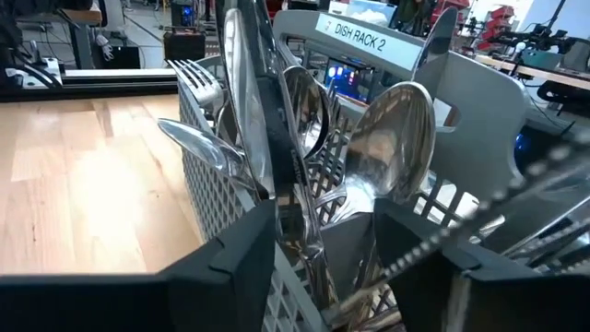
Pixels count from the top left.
Q: Please report the distance between the lens and the spot at (x=472, y=77).
A. 3.2 inches
B. 4.8 inches
A: B.
Q: Along the viewing direction, how far away is the spot at (x=399, y=133)?
A. 3.4 inches
B. 2.2 inches
C. 8.1 inches
D. 5.2 inches
A: D.
Q: distance from camera to the spot at (x=274, y=207)?
A. 1.1 inches
B. 2.2 inches
C. 0.6 inches
D. 4.2 inches
A: D.
Q: Is the distance from the camera to the spot at (x=31, y=50) greater than the distance to the spot at (x=73, y=168)?
A. Yes
B. No
A: A.
Q: How far from the camera would you say the spot at (x=253, y=88) is?
A. 4.3 inches
B. 11.0 inches
C. 6.9 inches
A: A.
